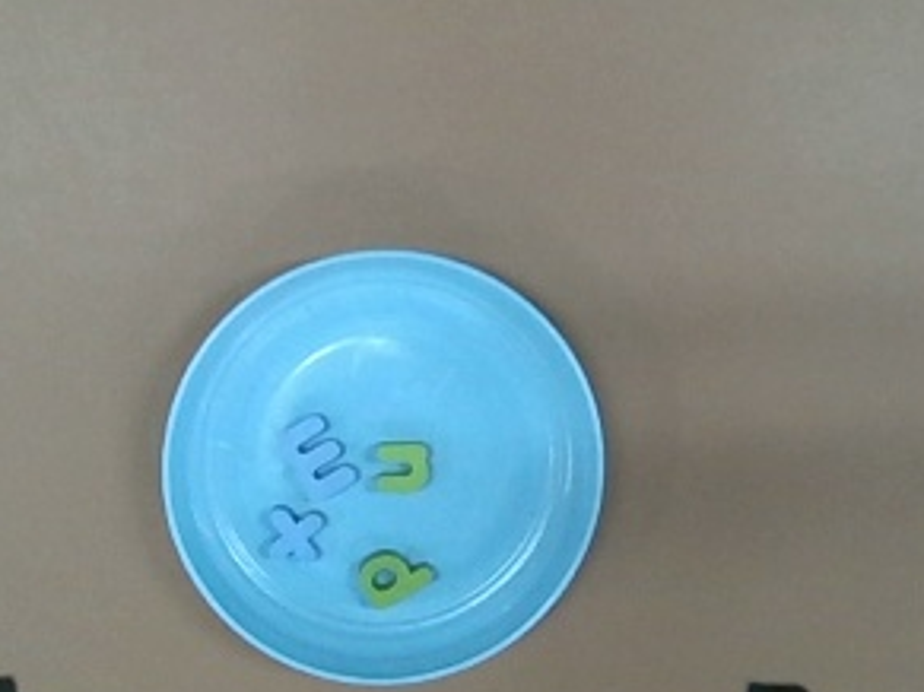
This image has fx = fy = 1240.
How wide should I open the fingers to get around the blue plate at (379,433)? 19.8 centimetres.
